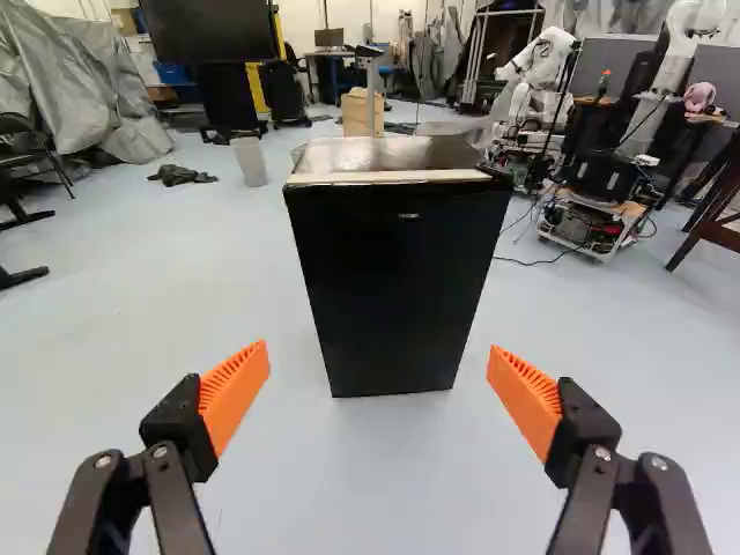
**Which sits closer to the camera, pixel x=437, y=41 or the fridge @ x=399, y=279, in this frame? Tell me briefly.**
Measured from the camera, the closer of pixel x=437, y=41 and the fridge @ x=399, y=279 is the fridge @ x=399, y=279.

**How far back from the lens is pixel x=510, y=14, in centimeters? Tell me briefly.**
The camera is separated from pixel x=510, y=14 by 395.7 centimeters.

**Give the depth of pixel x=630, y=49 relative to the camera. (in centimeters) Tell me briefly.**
From the viewpoint of this photo, pixel x=630, y=49 is 235.2 centimeters away.

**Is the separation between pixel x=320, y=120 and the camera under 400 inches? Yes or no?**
yes

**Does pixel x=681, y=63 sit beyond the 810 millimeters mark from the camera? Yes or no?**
yes

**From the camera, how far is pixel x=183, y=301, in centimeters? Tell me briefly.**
The z-distance from the camera to pixel x=183, y=301 is 145.2 centimeters.

